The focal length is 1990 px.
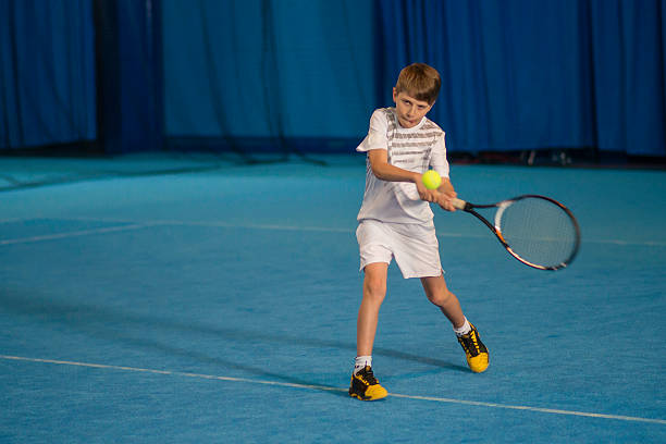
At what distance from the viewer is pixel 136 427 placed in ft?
19.6

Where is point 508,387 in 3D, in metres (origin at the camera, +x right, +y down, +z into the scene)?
(0.59, 0.56, 6.68)

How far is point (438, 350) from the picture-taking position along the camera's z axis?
7680 mm

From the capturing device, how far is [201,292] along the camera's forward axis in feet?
32.9

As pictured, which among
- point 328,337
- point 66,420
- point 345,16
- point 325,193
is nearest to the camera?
point 66,420

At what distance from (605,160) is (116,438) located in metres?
18.7

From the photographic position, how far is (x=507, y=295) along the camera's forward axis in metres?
9.60

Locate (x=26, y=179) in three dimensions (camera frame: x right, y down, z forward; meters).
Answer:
(-3.49, -0.49, 22.62)

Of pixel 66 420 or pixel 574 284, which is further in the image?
pixel 574 284

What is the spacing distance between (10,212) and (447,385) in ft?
34.2

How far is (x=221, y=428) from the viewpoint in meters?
5.94

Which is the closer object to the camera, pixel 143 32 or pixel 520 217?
pixel 520 217

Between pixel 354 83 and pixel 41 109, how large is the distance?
443 centimetres

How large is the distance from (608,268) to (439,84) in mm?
4621

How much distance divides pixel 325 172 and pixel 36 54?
6256mm

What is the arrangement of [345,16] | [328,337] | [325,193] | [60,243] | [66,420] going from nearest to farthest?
[66,420]
[328,337]
[60,243]
[325,193]
[345,16]

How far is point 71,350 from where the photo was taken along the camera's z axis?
7820 millimetres

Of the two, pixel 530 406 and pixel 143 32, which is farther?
pixel 143 32

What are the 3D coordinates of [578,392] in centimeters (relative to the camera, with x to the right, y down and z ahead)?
(81, 56, 655)

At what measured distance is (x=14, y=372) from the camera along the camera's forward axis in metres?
7.19

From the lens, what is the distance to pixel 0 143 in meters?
27.9

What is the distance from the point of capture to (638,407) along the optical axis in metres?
6.18

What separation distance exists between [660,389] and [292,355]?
63.5 inches
